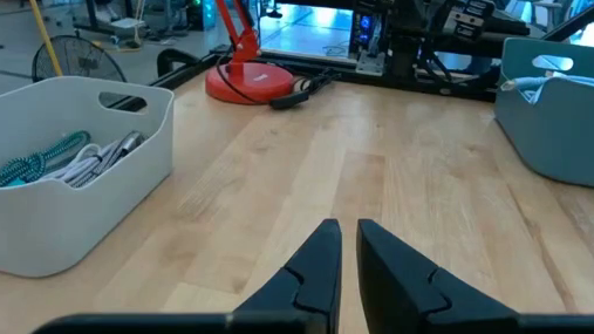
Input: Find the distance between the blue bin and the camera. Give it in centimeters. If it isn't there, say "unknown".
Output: 40.8
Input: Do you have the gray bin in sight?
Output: Yes
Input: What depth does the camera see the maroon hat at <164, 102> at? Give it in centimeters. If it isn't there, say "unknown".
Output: unknown
